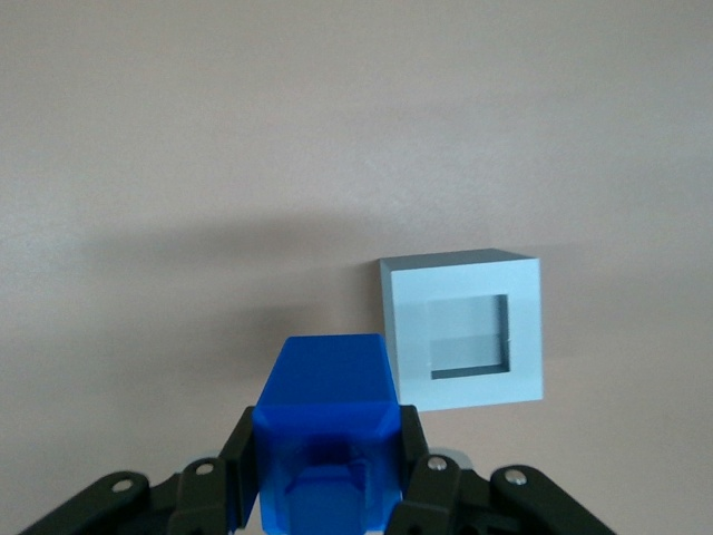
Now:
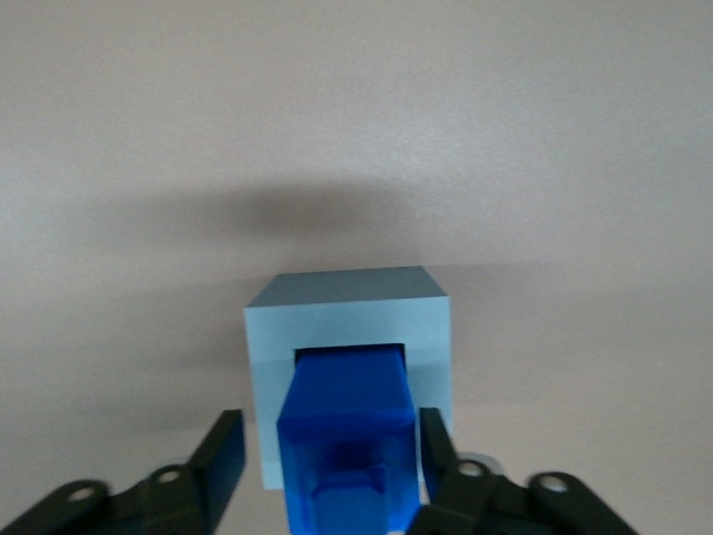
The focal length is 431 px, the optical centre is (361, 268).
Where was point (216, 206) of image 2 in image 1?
[340, 205]
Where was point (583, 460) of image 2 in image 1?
[626, 404]
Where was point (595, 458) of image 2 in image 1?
[636, 402]
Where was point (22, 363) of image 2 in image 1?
[175, 338]
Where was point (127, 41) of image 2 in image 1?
[274, 79]
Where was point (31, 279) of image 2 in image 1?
[186, 267]
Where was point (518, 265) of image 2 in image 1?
[572, 247]
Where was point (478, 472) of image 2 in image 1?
on the gripper
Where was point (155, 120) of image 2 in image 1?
[293, 139]
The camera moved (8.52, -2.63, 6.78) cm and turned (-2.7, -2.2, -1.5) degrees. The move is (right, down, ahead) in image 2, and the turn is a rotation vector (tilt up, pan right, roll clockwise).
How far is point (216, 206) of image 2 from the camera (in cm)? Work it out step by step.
Same point in image 1: (340, 205)
Lens distortion: small
Without the rotation = (340, 205) rotated by (2.7, 2.2, 1.5) degrees = (358, 184)
Shift in x = 358 − 216 = 142 px
Pixels from centre = 358 − 361 = -3 px
Depth = (focal length × move right − pixels from centre × move ahead) ÷ shift = (431 × 8.52 − (-3) × 6.78) ÷ 142 = (3672.12 − (-20.34)) ÷ 142 = 3692.46 ÷ 142 = 26.0 cm
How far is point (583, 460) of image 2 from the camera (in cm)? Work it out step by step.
Same point in image 1: (626, 404)
Lens distortion: small
Without the rotation = (626, 404) rotated by (2.7, 2.2, 1.5) degrees = (642, 392)
Shift in y = 392 − 460 = -68 px
Pixels from centre = 392 − 268 = 124 px
Depth = (focal length × move down − pixels from centre × move ahead) ÷ shift = (431 × (-2.63) − 124 × 6.78) ÷ (-68) = (-1133.53 − 840.72) ÷ (-68) = -1974.25 ÷ (-68) = 29.0 cm
